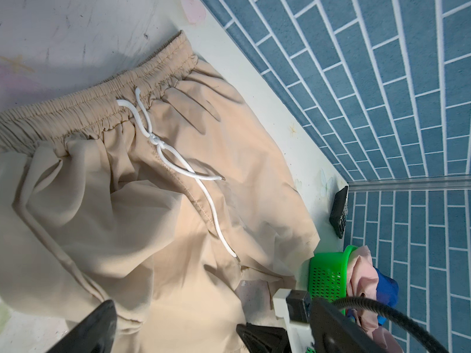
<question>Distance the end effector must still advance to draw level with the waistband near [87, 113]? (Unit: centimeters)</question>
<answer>~16.4 cm</answer>
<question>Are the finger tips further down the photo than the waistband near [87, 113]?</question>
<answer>yes</answer>
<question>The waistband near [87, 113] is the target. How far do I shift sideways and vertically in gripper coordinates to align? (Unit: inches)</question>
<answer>5.2 in to the left, 2.5 in up</answer>
